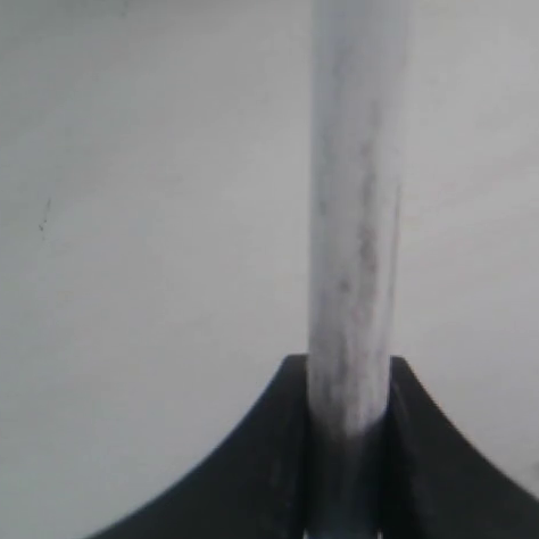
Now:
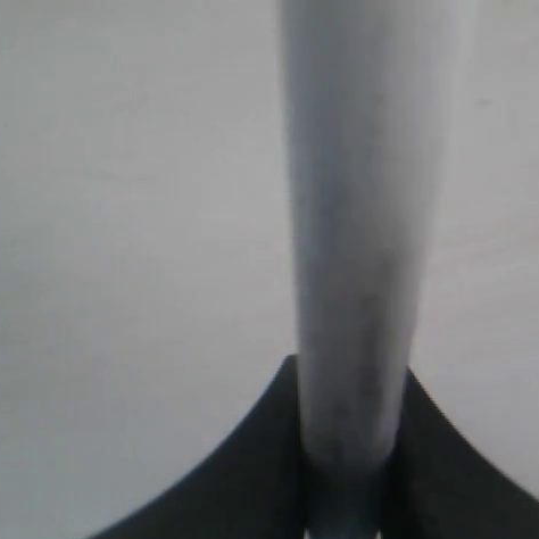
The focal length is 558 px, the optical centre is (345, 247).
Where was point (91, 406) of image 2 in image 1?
[140, 401]
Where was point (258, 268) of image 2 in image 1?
[277, 244]
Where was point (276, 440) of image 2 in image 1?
on the gripper
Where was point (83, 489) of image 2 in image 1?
[132, 494]
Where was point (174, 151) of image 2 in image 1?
[206, 154]
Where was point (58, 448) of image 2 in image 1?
[110, 452]
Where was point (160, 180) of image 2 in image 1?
[196, 179]
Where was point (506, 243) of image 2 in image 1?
[470, 192]
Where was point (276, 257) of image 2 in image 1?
[291, 232]
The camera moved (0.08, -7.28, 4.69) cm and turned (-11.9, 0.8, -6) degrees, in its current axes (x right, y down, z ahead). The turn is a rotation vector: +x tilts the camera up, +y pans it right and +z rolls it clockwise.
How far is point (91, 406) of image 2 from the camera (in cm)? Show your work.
Match in image 1: (140, 401)
Lens distortion: small
Without the rotation = (140, 401) rotated by (11.9, -0.8, 6) degrees = (129, 260)
Disparity in y = 260 - 406 = -146 px
Pixels from centre = 260 - 247 = 13 px
Depth = (focal length × move down - pixels from centre × move ahead) / disparity = (558 × (-7.28) - 13 × 4.69) / (-146) = (-4062.24 - 60.97) / (-146) = -4123.21 / (-146) = 28.2 cm
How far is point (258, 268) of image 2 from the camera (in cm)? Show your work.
Match in image 1: (277, 244)
Lens distortion: small
Without the rotation = (277, 244) rotated by (11.9, -0.8, 6) degrees = (274, 119)
Disparity in y = 119 - 268 = -149 px
Pixels from centre = 119 - 247 = -128 px
Depth = (focal length × move down - pixels from centre × move ahead) / disparity = (558 × (-7.28) - (-128) × 4.69) / (-149) = (-4062.24 - (-600.32)) / (-149) = -3461.92 / (-149) = 23.2 cm
